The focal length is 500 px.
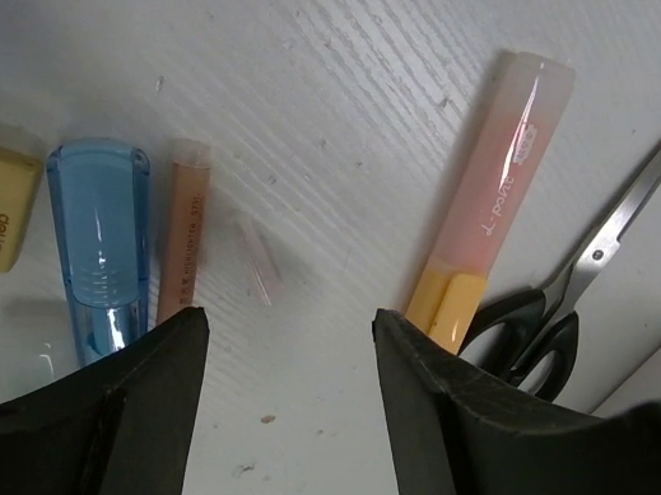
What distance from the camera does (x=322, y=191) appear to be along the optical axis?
0.166 meters

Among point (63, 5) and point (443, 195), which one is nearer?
point (63, 5)

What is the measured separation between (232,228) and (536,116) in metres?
0.105

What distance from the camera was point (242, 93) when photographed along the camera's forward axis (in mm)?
147

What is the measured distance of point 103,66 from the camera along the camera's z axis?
0.442ft

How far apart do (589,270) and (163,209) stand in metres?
0.166

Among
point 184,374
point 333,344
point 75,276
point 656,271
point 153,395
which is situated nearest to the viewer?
point 153,395

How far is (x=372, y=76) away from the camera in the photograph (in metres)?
0.156

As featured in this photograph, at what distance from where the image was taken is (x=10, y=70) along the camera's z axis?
0.129 metres

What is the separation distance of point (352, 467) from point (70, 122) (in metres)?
0.178

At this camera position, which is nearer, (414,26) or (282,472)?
(414,26)

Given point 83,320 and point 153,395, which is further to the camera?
point 83,320

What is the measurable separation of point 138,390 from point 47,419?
2.5 centimetres

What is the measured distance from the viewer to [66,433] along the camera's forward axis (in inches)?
2.50

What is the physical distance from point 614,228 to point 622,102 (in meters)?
0.048

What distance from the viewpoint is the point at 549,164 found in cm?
18.6

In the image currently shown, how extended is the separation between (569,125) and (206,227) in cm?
13.2

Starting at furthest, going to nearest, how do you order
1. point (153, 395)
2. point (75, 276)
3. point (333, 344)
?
point (333, 344) > point (75, 276) > point (153, 395)

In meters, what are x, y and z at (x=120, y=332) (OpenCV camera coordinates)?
(-0.067, 0.027, 0.155)

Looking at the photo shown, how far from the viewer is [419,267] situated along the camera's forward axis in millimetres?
188

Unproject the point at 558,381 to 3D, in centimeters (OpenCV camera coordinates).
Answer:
(10.1, 5.9, 22.2)

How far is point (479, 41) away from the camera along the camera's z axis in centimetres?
16.0

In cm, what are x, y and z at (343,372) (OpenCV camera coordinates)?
(0.5, 5.0, 19.8)
